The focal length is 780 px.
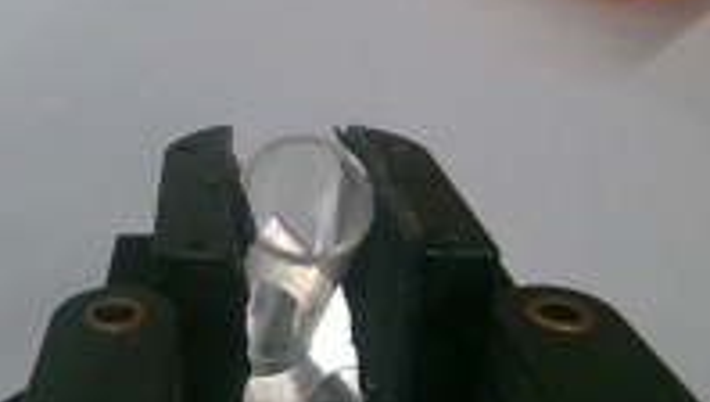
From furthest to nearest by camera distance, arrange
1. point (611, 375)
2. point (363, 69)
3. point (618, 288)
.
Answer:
point (363, 69) → point (618, 288) → point (611, 375)

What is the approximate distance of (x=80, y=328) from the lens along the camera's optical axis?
0.229ft

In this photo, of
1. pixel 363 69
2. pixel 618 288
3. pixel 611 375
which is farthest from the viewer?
pixel 363 69

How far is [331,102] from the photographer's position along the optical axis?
0.812 feet

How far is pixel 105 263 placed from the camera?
21.3 cm

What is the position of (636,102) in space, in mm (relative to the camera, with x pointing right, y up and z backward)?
(86, 31, -262)

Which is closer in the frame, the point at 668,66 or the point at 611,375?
the point at 611,375

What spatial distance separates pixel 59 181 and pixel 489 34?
0.482ft

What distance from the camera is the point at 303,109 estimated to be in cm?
24.6

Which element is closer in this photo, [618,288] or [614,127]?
[618,288]

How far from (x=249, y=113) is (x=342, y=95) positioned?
0.099 feet

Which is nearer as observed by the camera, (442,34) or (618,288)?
(618,288)

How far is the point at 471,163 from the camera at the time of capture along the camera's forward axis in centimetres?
24.4

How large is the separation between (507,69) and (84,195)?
139mm

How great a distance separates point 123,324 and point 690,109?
23.3cm

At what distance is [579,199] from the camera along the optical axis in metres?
0.244

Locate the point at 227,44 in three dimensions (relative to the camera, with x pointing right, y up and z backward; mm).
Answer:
(-42, 51, -252)

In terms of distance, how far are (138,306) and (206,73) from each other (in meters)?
0.182

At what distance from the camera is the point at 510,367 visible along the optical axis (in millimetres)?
74

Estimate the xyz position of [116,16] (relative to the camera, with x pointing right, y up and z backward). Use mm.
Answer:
(-80, 62, -251)

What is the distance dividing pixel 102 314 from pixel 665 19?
25.1 cm

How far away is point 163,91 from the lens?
0.790 feet

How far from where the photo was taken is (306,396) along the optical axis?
0.373ft
